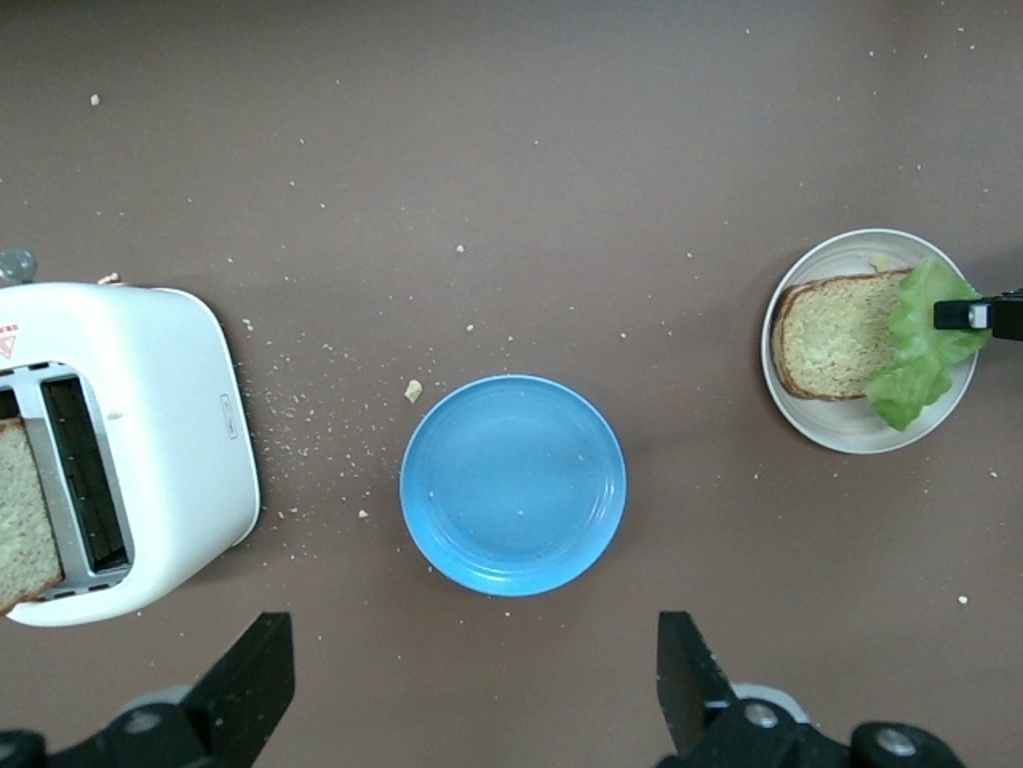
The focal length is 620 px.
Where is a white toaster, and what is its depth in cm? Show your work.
Position in the image: (119, 375)
Endpoints: (122, 284), (136, 609)
Size in the image = √((136 - 122)² + (609 - 284)²) = 325 px
Physical size ≈ 22.1 cm
Distance = focal length × physical size / size in the image = 620 × 22.1 / 325 = 42.2 cm
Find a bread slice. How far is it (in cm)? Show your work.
Position in the image: (828, 335)
Endpoints: (840, 276), (840, 399)
Size in the image = 399 - 276 = 123 px
Physical size ≈ 10.8 cm
Distance = focal length × physical size / size in the image = 620 × 10.8 / 123 = 54.4 cm
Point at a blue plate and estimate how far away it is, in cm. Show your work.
Position in the image: (513, 468)
Endpoints: (434, 564), (591, 407)
Size in the image = √((591 - 434)² + (564 - 407)²) = 222 px
Physical size ≈ 19.6 cm
Distance = focal length × physical size / size in the image = 620 × 19.6 / 222 = 54.7 cm
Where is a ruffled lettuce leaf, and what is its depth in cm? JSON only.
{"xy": [907, 384], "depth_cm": 53.1}
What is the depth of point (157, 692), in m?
0.57
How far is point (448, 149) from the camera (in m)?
0.53
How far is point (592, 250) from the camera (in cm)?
54.7
